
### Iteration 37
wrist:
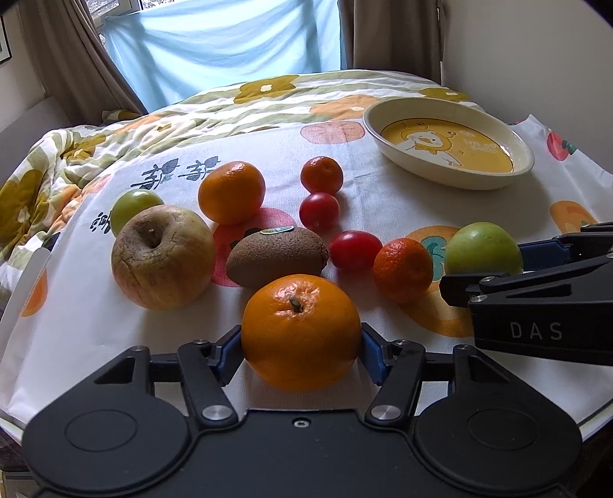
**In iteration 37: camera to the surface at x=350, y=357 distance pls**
Along the camera's viewing axis, the surface at x=350, y=357 is 12.2 centimeters out.


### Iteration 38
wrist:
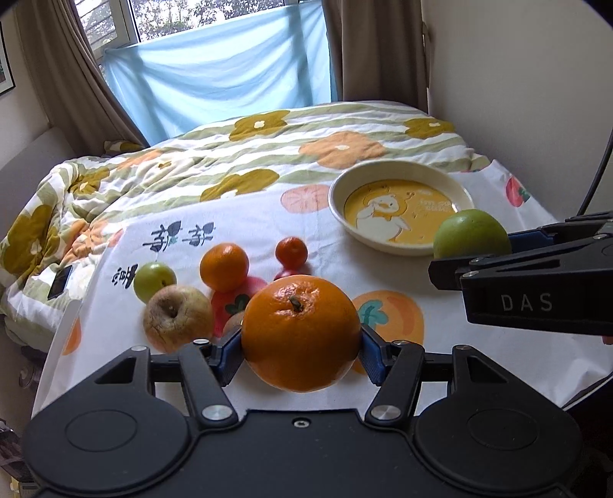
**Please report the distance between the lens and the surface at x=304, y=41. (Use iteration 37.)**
The surface at x=304, y=41 sits 119.4 centimeters from the camera.

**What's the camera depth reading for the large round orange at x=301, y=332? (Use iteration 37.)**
In camera coordinates, the large round orange at x=301, y=332 has a depth of 11.5 centimeters.

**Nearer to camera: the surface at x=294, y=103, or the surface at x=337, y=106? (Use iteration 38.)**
Measured from the camera, the closer of the surface at x=294, y=103 and the surface at x=337, y=106 is the surface at x=337, y=106.

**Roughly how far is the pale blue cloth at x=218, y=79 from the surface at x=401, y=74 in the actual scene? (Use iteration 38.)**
Taking depth into account, the pale blue cloth at x=218, y=79 and the surface at x=401, y=74 are 101.3 centimeters apart.

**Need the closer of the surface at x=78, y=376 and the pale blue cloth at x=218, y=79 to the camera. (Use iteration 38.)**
Comparing the surface at x=78, y=376 and the pale blue cloth at x=218, y=79, the smaller distance from the camera belongs to the surface at x=78, y=376.

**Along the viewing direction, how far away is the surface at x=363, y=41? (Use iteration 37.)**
The estimated depth of the surface at x=363, y=41 from the camera is 107.1 centimeters.

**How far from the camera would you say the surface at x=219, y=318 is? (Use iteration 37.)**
The camera sees the surface at x=219, y=318 at a depth of 18.3 centimeters.

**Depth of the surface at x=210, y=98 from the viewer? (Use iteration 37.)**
From the lens, the surface at x=210, y=98 is about 105.4 centimeters away.

